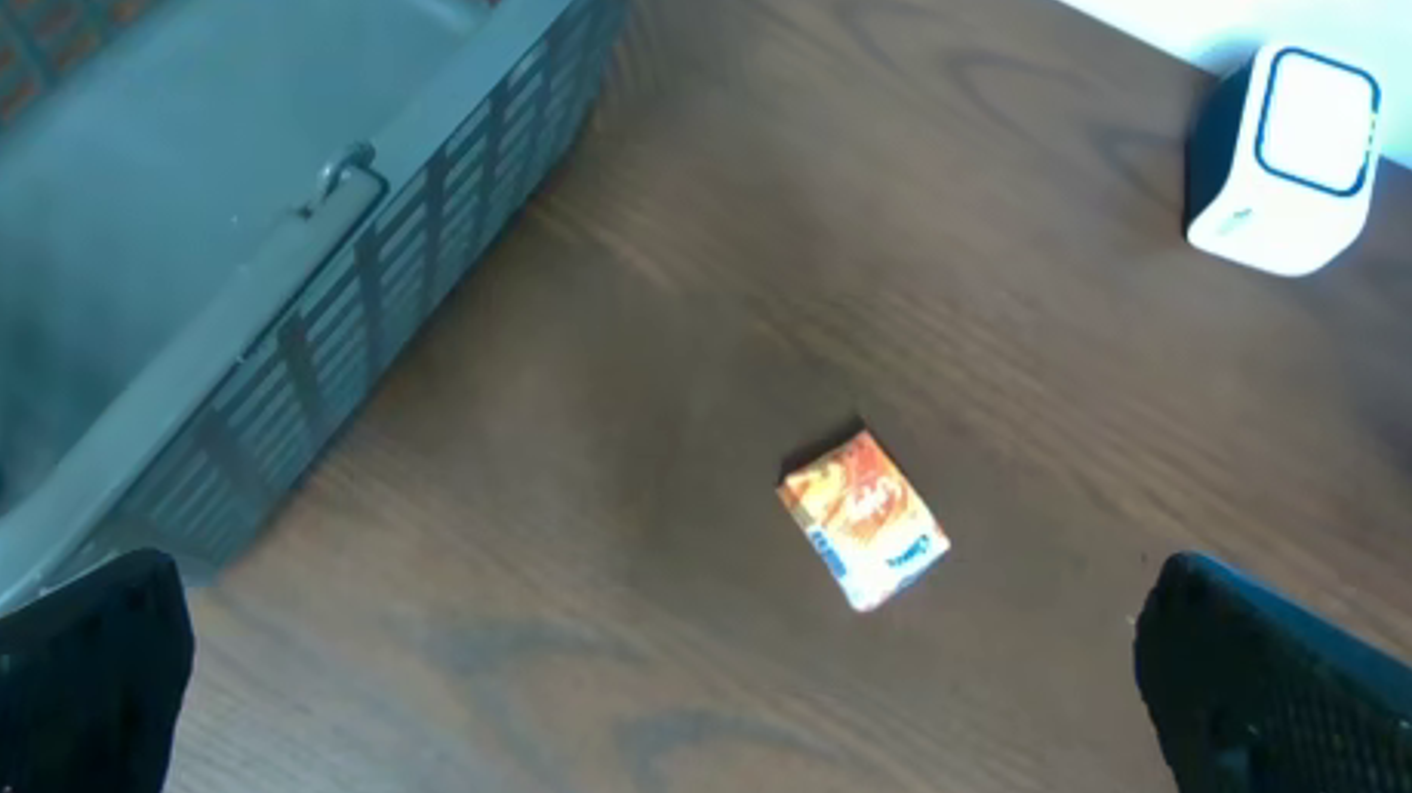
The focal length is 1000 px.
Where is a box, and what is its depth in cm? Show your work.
Location: (862, 517)
Edges: (822, 453), (906, 582)
Apparent size = sqrt((906 - 822)**2 + (582 - 453)**2) = 154 px
Physical size ~ 7.2 cm
Distance from the camera = focal length * physical size / apparent size = 1000 * 7.2 / 154 = 46.8 cm
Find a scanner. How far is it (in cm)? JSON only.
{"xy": [1290, 164], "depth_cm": 58.9}
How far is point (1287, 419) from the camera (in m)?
0.589
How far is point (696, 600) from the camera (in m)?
0.486
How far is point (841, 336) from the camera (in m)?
0.565
